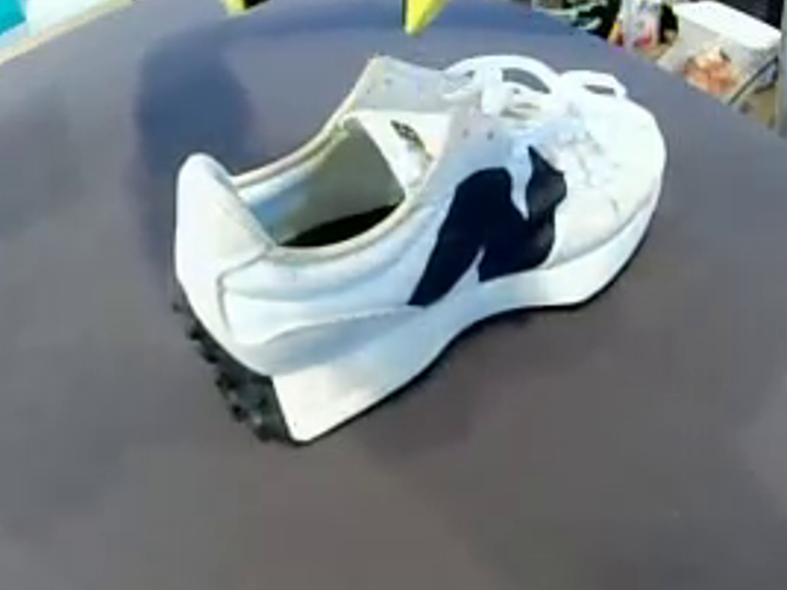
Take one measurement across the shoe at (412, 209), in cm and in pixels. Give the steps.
Real span ≈ 12.2 cm
Endpoints: (353, 91), (471, 325)
Span in the image = √((471 − 353)² + (325 − 91)²) = 262 px
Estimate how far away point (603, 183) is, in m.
0.281
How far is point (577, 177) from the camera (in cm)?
27.7
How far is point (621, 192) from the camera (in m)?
0.284
